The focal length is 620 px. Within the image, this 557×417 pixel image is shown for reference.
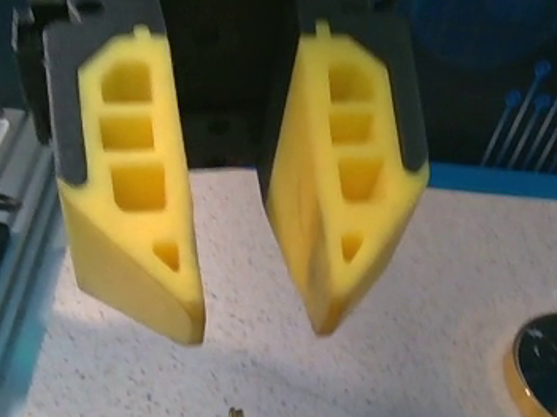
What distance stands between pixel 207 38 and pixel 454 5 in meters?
0.598

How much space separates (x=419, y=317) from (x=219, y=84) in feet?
1.426

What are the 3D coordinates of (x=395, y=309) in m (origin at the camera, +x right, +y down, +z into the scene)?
(0.106, 0.093, 0.566)

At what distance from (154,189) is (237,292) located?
16.81 inches

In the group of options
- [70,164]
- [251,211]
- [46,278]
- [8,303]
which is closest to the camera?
[70,164]

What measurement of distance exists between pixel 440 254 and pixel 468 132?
21.4cm

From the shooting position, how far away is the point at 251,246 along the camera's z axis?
0.602 meters

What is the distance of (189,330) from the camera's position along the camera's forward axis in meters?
0.117

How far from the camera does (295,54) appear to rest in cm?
14.8

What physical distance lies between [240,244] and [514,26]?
1.289ft

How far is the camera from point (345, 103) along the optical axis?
140 mm

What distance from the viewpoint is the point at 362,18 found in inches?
5.88

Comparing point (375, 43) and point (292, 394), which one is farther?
point (292, 394)

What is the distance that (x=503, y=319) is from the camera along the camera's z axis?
0.581m

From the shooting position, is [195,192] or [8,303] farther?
[195,192]

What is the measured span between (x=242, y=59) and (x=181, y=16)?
0.068 ft

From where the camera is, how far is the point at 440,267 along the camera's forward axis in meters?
0.628

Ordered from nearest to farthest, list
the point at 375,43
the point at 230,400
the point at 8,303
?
1. the point at 375,43
2. the point at 230,400
3. the point at 8,303

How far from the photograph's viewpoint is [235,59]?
0.168 metres

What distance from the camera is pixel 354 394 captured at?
48.0 cm

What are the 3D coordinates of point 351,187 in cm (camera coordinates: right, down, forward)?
(1.6, -0.4, 13.7)

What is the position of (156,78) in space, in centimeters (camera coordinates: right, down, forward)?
(-2.6, -2.7, 13.2)

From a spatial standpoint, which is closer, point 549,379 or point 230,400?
point 230,400
